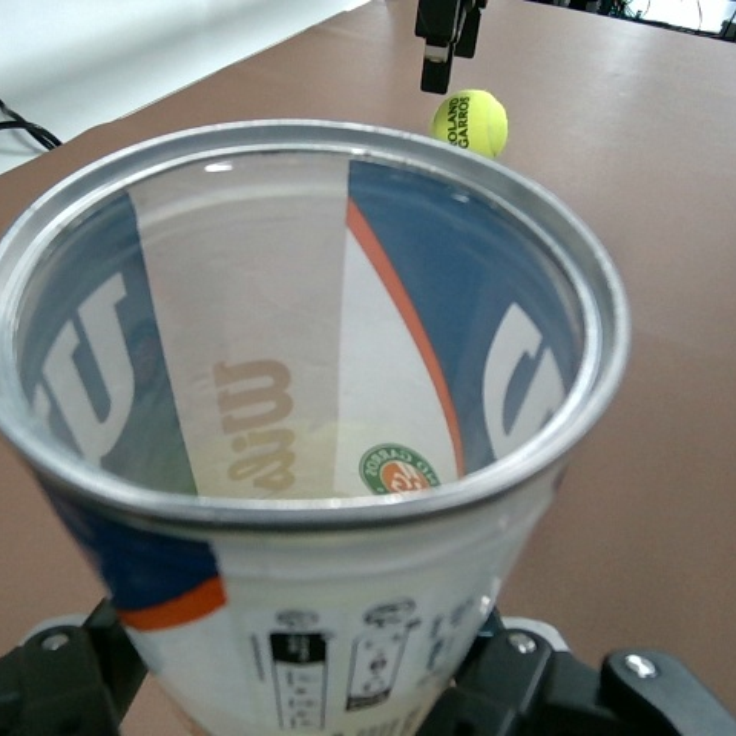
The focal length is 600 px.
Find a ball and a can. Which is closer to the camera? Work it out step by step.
Ball: at (468, 118), depth ≈ 49.6 cm
Can: at (307, 445), depth ≈ 16.5 cm
Compare the depths: 16.5 < 49.6
Closer: can
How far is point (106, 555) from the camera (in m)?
0.075
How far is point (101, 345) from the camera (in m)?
0.117
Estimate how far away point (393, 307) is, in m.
0.140
